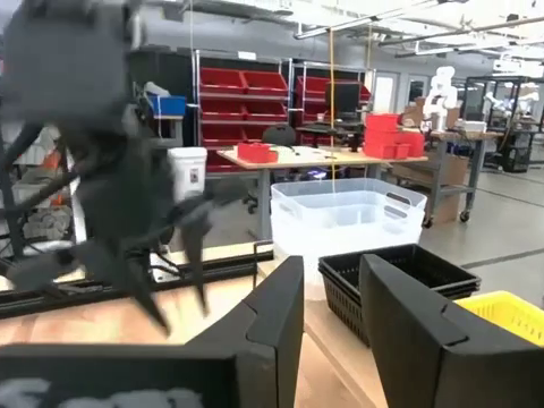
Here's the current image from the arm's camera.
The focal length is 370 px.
1. quick check: the yellow basket near (501, 307) left or right of the tool tip
Right for the yellow basket near (501, 307).
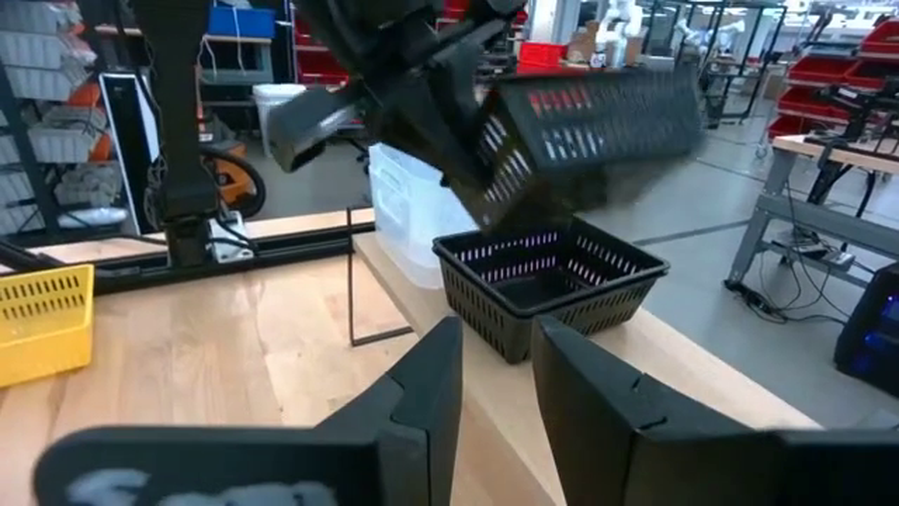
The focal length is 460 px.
2. quick check: the black basket near (563, 271) left or right of the tool tip
Right for the black basket near (563, 271).
